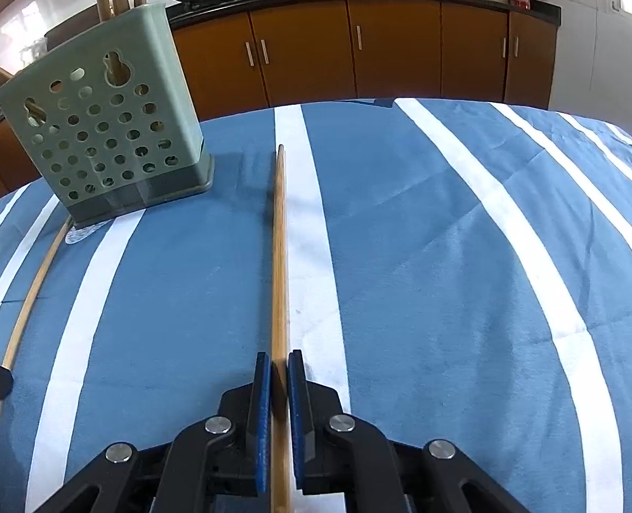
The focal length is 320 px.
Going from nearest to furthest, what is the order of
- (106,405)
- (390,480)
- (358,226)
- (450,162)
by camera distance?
1. (390,480)
2. (106,405)
3. (358,226)
4. (450,162)

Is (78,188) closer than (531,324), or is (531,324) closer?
(531,324)

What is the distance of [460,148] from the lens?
0.243m

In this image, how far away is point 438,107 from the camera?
0.309 m

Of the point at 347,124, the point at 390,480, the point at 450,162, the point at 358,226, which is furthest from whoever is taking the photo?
the point at 347,124

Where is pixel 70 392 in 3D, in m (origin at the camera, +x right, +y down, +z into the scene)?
(-0.124, 0.068, 0.119)

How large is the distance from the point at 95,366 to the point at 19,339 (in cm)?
8.5

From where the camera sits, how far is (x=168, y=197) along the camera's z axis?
0.219 meters

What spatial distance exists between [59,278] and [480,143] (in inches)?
14.13

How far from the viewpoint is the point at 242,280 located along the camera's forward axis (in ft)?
0.531

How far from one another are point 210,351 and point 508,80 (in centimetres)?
176.9

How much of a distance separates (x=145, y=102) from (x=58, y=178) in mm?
98

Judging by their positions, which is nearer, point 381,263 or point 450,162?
point 381,263

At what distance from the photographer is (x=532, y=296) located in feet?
0.453

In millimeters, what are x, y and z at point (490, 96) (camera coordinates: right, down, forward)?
(890, -807, 1301)

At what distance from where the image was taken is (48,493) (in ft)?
0.257

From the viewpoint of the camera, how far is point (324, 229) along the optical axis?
0.183 metres

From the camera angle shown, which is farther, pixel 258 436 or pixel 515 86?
pixel 515 86

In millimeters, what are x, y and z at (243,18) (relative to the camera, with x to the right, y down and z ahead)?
(-242, -919, 962)

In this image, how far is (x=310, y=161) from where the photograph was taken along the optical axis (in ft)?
0.779

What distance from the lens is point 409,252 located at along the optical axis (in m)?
0.166

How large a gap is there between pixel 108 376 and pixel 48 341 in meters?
0.063

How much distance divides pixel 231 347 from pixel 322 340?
0.132ft
